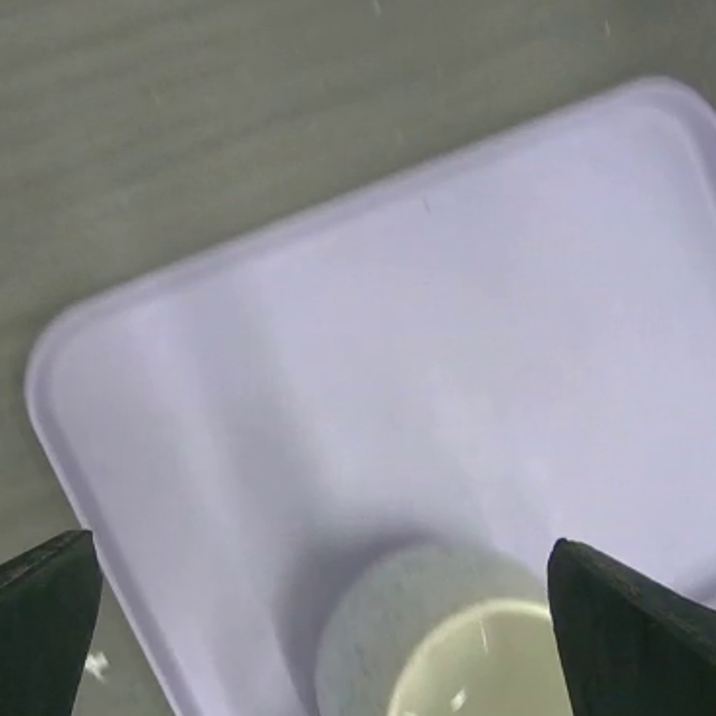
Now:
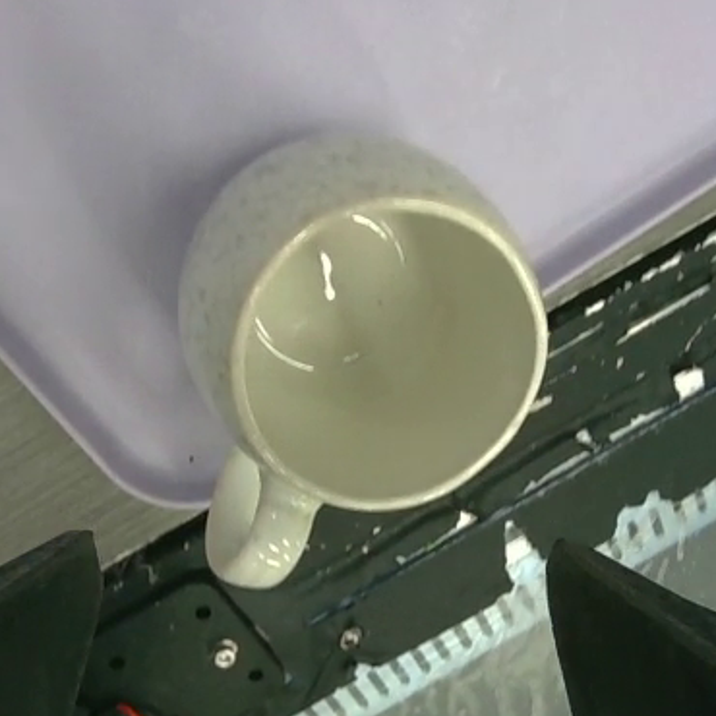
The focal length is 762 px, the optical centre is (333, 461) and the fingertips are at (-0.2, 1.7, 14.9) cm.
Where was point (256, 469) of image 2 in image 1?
out of view
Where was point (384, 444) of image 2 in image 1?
out of view
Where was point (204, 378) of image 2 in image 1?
out of view
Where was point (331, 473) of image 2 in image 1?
out of view
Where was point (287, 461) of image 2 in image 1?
out of view
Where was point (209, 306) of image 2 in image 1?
[368, 662]
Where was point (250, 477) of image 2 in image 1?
out of view
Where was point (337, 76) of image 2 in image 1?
[449, 498]
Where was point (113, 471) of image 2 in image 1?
out of view
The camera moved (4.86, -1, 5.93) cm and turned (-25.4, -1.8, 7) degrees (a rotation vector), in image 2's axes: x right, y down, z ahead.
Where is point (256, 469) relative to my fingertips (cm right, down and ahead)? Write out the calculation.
Same point in image 1: out of view, so can't triangulate
Estimated depth ≈ 22.3 cm
Right of the camera = (x - centre x) · depth / focal length = (256 - 333) · 22.3 / 762 = -2.3 cm
Down from the camera = (y - centre y) · depth / focal length = (469 - 461) · 22.3 / 762 = 0.2 cm
From the fingertips = (right, down, depth) - fingertips = (-2.3, 0.2, 22.3) - (-0.2, 1.7, 14.9) = (-2.1, -1.5, 7.4) cm
Would the fingertips close on that exact spot? no
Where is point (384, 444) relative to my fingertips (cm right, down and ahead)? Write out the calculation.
Same point in image 1: out of view, so can't triangulate
Estimated depth ≈ 21.8 cm
Right of the camera = (x - centre x) · depth / focal length = (384 - 333) · 21.8 / 762 = 1.5 cm
Down from the camera = (y - centre y) · depth / focal length = (444 - 461) · 21.8 / 762 = -0.5 cm
From the fingertips = (right, down, depth) - fingertips = (1.5, -0.5, 21.8) - (-0.2, 1.7, 14.9) = (1.7, -2.2, 6.9) cm
Would the fingertips close on that exact spot? no
